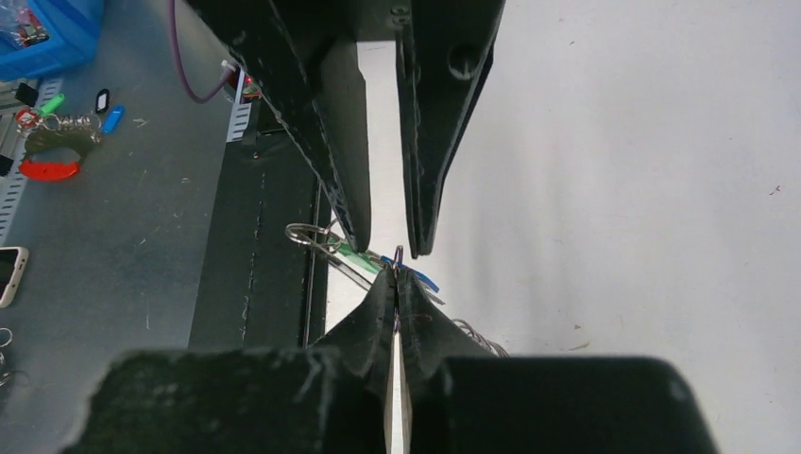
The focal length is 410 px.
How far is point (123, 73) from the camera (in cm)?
61.8
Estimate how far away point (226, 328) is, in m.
0.429
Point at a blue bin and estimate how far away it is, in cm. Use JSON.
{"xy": [78, 23], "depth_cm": 62.8}
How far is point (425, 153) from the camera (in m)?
0.115
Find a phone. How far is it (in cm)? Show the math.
Location: (12, 254)
Edge pixels: (14, 247), (14, 297)
Size in the image = 297 − 247 = 50 px
Real size ≈ 6.6 cm
Depth = focal length × real size / size in the image = 410 × 6.6 / 50 = 54.1 cm
